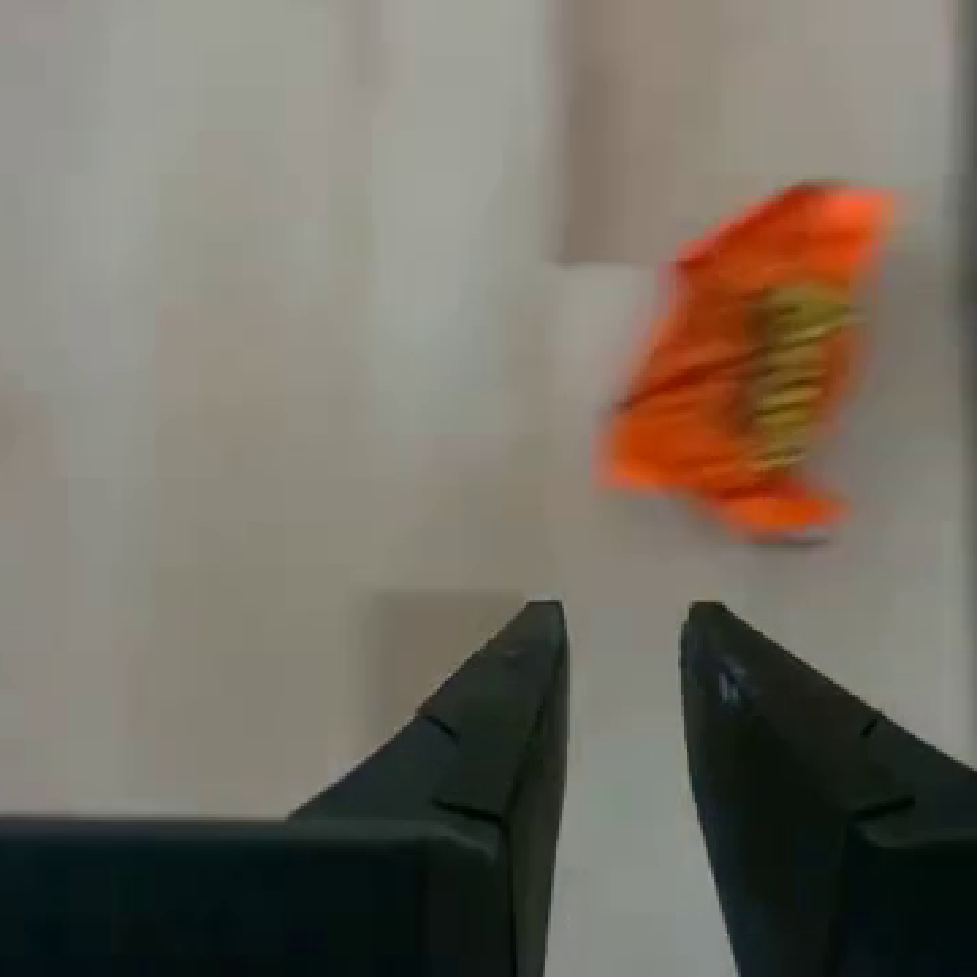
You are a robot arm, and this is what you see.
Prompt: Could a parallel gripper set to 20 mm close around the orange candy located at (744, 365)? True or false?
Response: False

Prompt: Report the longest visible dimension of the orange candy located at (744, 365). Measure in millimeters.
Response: 64 mm

